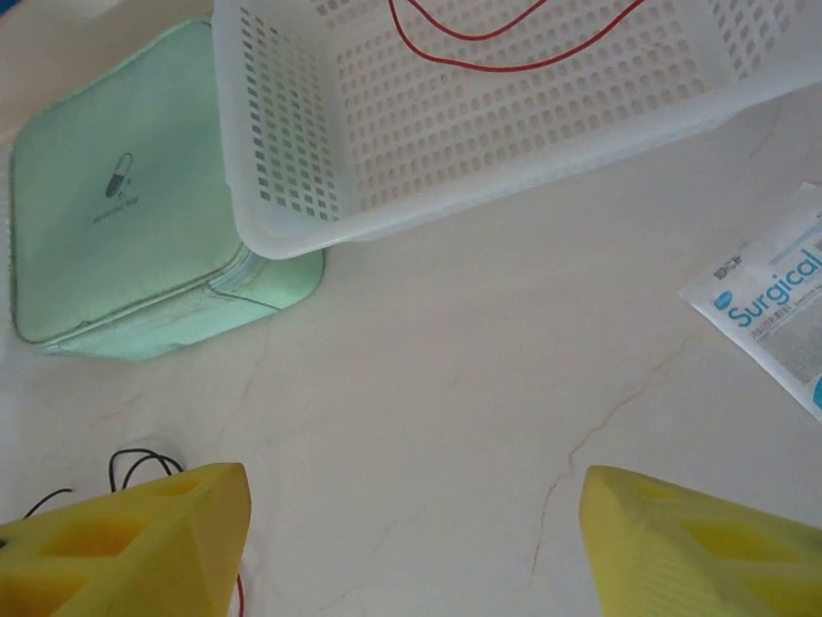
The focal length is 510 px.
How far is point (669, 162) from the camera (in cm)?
33.0
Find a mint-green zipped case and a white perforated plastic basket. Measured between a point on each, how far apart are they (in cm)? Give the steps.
Mint-green zipped case: at (116, 244), depth ≈ 38.4 cm
White perforated plastic basket: at (296, 129), depth ≈ 38.2 cm
Difference in the image plane ≈ 16.4 cm
Depth difference = 38.4 − 38.2 = 0.2 cm
Straight-line distance = √(difference in the image plane² + depth difference²) = √(16.4² + 0.2²) = 16.4 cm
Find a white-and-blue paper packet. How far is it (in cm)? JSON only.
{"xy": [771, 297], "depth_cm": 29.2}
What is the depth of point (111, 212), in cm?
39.4
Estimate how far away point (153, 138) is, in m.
0.393
